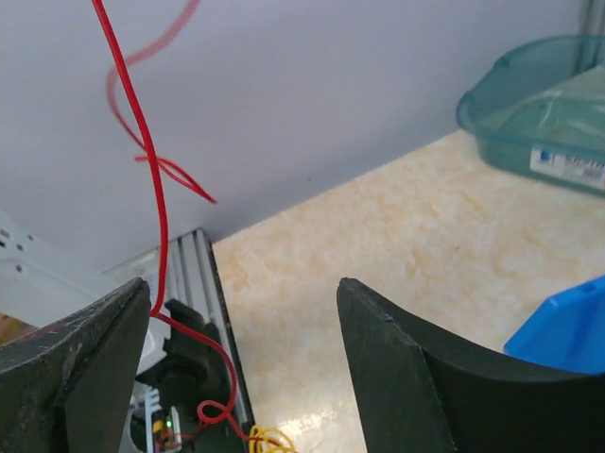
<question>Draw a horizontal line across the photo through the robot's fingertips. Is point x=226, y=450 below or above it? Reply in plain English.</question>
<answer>Point x=226, y=450 appears below the robot's fingertips in the photo.</answer>
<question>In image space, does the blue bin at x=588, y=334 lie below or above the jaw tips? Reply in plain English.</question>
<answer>The blue bin at x=588, y=334 appears below the jaw tips in the picture.</answer>
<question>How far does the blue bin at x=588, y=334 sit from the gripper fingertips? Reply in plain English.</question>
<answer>Straight-line range from the fingertips to the blue bin at x=588, y=334: 38.3 cm.</answer>
